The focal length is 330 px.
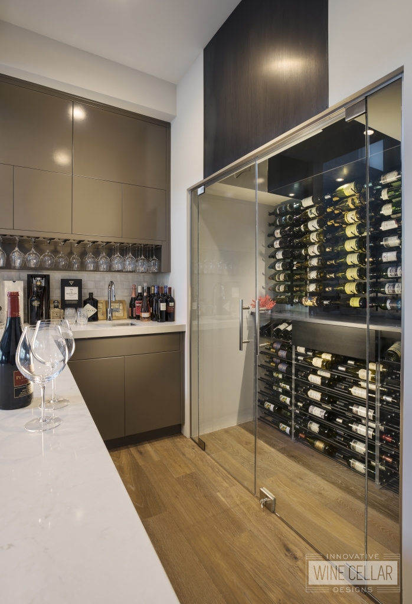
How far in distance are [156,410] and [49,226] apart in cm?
174

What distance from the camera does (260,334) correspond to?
207 cm

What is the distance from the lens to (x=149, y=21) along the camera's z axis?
91.0 inches

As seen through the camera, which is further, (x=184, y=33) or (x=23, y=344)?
(x=184, y=33)

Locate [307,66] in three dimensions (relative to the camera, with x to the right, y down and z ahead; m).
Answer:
(0.49, -1.14, 1.62)

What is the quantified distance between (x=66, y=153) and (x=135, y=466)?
2.50m

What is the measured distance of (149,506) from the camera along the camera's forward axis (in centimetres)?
198

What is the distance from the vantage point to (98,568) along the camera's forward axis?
40 cm

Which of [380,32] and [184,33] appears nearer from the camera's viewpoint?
[380,32]

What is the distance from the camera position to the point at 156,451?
2646 millimetres

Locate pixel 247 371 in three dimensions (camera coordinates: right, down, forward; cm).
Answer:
(27, 46, 219)

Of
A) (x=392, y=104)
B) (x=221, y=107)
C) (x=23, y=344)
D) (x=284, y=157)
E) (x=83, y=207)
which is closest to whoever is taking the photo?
(x=23, y=344)

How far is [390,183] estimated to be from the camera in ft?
4.21

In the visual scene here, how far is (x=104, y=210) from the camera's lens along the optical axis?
2875 mm

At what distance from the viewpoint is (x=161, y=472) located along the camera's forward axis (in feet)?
7.68

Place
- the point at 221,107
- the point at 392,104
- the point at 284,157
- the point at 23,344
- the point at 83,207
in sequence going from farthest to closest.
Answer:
the point at 83,207 → the point at 221,107 → the point at 284,157 → the point at 392,104 → the point at 23,344

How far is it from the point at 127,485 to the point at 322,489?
1.24 m

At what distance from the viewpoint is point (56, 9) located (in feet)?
7.22

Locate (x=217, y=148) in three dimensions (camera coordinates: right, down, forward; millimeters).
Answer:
(83, -1113, 2408)

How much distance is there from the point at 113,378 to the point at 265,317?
53.2 inches

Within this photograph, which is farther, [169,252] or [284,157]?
[169,252]

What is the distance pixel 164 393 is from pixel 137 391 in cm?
24

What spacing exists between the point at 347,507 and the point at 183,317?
184 centimetres
